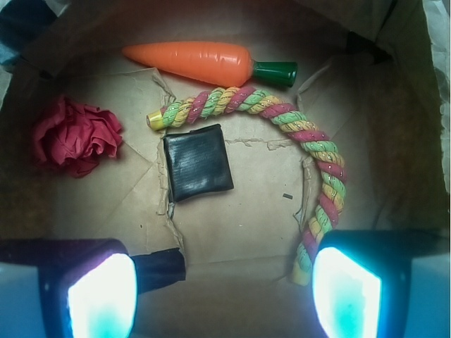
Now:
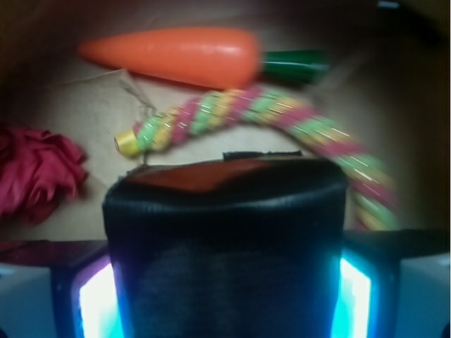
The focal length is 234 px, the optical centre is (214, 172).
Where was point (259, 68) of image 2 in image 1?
[253, 73]
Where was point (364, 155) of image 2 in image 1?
[325, 140]
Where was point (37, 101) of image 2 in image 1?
[88, 86]
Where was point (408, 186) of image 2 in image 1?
[362, 168]
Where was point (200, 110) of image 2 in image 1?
[208, 100]
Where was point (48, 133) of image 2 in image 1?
[100, 109]
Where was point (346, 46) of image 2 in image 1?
[320, 60]
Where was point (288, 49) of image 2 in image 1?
[276, 60]
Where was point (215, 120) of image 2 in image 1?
[219, 108]
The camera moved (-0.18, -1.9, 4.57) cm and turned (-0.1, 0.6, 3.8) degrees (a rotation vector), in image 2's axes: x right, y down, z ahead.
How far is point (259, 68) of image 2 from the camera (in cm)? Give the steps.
Match in image 1: (253, 73)
Lens distortion: small
Without the rotation = (253, 73) rotated by (0.1, -0.6, -3.8) degrees = (244, 70)
Parallax in x = 244 - 259 = -15 px
Pixels from centre = 244 - 214 = 30 px
Depth = (focal length * move right - pixels from centre * move ahead) / parallax = (234 * (-0.18) - 30 * 4.57) / (-15) = (-42.12 - 137.1) / (-15) = -179.22 / (-15) = 11.9 cm
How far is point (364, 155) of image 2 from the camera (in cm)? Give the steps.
Match in image 1: (325, 140)
Lens distortion: too large to triangulate
Depth by eye ~ 11.3 cm
